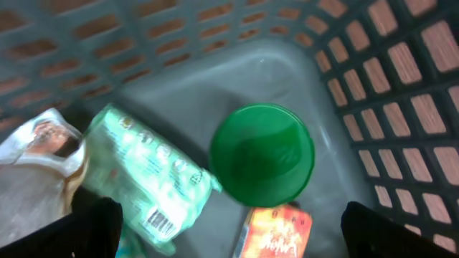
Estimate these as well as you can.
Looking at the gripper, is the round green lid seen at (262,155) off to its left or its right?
Right
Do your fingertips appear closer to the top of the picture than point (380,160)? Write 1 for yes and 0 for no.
0
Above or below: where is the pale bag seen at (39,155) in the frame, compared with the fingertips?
Above
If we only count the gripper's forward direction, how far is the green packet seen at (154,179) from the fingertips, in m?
Around 0.085 m
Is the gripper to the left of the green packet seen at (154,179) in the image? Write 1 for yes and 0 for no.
0
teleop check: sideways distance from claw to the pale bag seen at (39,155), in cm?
Left by 13.2 cm
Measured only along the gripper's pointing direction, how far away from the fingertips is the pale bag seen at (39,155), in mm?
Around 65 mm
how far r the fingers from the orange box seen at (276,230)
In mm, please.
Around 121 mm
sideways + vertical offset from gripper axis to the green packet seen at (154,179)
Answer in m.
Left by 0.063 m, then down by 0.051 m
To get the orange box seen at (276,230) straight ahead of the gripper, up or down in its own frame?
Down
